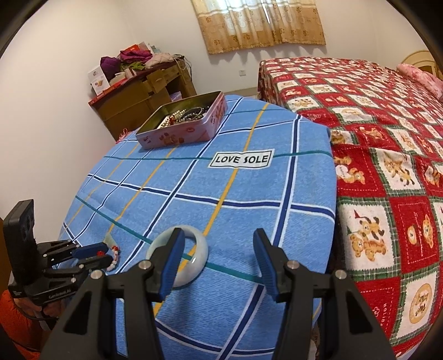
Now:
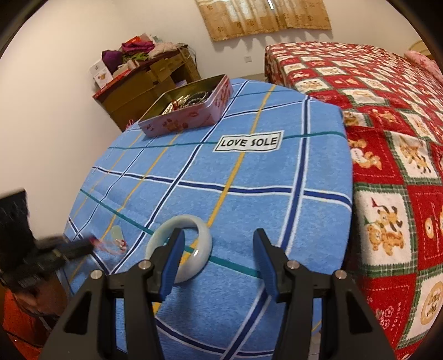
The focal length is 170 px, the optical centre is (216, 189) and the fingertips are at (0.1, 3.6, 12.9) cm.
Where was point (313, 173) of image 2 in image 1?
[300, 189]
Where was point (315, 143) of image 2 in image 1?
[303, 162]
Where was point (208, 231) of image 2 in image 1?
[205, 240]
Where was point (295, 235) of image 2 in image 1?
[283, 243]
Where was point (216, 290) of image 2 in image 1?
[213, 292]
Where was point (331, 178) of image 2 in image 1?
[316, 193]
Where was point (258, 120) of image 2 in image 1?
[251, 138]
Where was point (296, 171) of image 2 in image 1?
[284, 187]
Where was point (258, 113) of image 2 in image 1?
[251, 131]
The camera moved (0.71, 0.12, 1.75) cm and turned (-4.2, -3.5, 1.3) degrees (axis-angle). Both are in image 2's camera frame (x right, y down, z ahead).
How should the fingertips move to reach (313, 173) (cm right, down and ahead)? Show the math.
In image 1: (300, 189)
Lens distortion: too large to triangulate
Estimated depth: about 14.3 cm
Right of the camera: about 9.3 cm
Down from the camera: about -1.5 cm
From the fingertips = (right, down, depth) - fingertips = (9.3, -1.5, 14.3) - (0.1, 3.6, 12.9) = (9.2, -5.1, 1.4) cm
Between the fingers? no
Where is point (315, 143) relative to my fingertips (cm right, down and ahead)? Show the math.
In image 1: (303, 162)
Lens distortion: too large to triangulate
Estimated depth: about 15.9 cm
Right of the camera: about 10.8 cm
Down from the camera: about -5.0 cm
From the fingertips = (right, down, depth) - fingertips = (10.8, -5.0, 15.9) - (0.1, 3.6, 12.9) = (10.7, -8.6, 3.0) cm
Between the fingers? no
